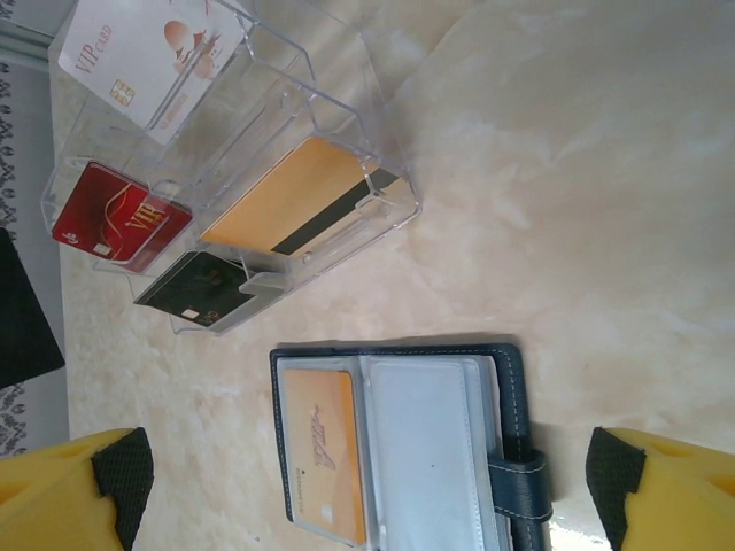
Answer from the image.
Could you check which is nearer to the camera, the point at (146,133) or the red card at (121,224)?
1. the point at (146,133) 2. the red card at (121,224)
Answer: 1
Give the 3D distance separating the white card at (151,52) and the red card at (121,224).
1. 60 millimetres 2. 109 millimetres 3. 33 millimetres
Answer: 2
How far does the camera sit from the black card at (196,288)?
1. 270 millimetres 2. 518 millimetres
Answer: 1
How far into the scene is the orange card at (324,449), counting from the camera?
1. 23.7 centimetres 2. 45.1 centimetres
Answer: 1
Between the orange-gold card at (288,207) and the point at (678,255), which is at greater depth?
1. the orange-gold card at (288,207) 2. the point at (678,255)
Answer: 1
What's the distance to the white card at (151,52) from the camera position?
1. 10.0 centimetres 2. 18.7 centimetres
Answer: 2
